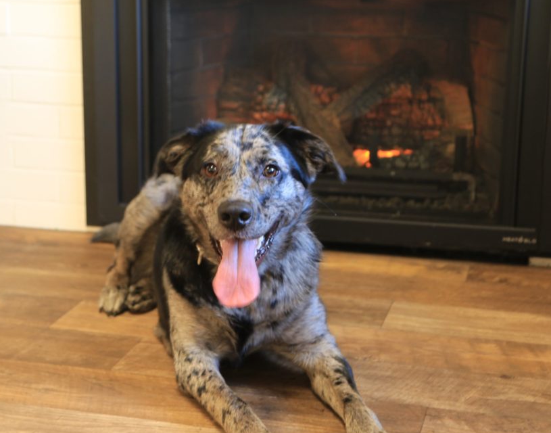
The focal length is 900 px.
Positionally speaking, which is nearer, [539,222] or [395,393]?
[395,393]

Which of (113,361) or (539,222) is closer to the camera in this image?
(113,361)

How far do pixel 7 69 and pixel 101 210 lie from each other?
689 mm

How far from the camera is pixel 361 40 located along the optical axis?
3.47 metres

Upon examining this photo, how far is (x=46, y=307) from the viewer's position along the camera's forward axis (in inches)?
116

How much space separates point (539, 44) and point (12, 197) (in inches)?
86.3

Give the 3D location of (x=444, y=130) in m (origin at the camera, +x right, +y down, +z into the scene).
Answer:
(0.66, -0.33, 3.52)

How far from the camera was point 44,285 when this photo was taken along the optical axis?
3159 mm

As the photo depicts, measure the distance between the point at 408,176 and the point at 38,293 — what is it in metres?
1.46

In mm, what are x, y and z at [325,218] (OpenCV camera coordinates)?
(192, 9, 3478)

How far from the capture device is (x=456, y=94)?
348 cm

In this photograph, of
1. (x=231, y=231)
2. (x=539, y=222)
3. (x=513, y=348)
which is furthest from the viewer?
(x=539, y=222)

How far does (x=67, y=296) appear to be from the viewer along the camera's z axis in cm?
306

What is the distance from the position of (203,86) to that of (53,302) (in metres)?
1.13

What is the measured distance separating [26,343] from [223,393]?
78 centimetres

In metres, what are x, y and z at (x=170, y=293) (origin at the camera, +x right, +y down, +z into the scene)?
(-0.29, 0.21, 2.48)

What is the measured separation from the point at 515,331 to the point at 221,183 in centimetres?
110

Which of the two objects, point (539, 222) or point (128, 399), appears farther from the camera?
point (539, 222)

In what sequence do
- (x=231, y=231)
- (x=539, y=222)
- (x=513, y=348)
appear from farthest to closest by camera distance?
1. (x=539, y=222)
2. (x=513, y=348)
3. (x=231, y=231)

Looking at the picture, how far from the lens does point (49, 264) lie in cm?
338

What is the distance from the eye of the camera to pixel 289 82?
3611 mm

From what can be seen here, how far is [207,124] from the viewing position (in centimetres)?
249

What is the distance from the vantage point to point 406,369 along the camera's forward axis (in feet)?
8.26
